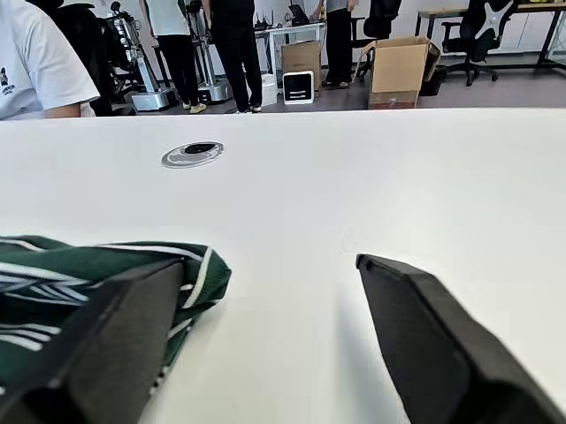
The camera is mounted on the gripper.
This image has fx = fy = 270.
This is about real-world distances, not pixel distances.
Q: How long would a straight line from point (492, 292) to point (317, 196) be? Tell me briefly.
A: Roughly 11.9 cm in a straight line.
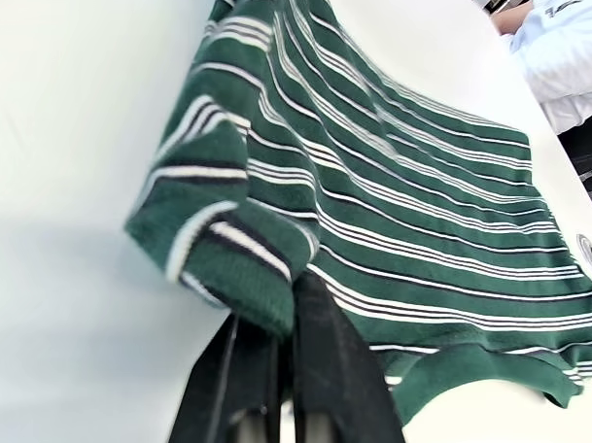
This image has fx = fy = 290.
Q: How long would a straight line from point (261, 278) to point (121, 423) be? Tell me briefly.
A: Roughly 7.3 cm in a straight line.
